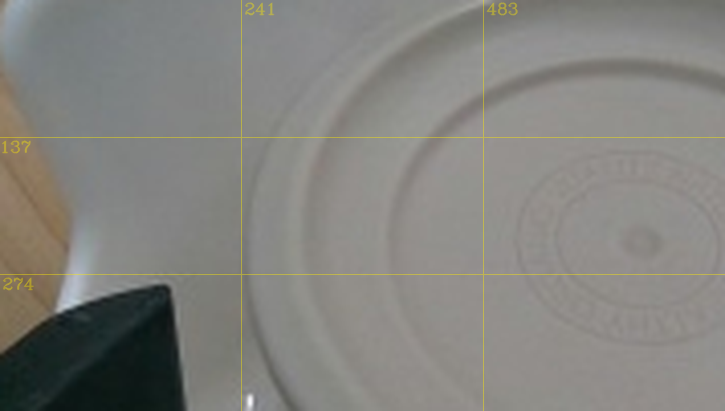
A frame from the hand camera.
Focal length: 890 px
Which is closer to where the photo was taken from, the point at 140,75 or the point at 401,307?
The point at 401,307 is closer.

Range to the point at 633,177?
I'd estimate 0.094 metres.

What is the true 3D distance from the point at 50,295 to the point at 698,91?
0.154 metres or so.

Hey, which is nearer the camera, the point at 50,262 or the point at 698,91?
The point at 698,91 is nearer.

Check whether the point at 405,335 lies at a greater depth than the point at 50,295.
no

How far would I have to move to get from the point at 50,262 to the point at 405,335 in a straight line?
That's roughly 0.148 metres.

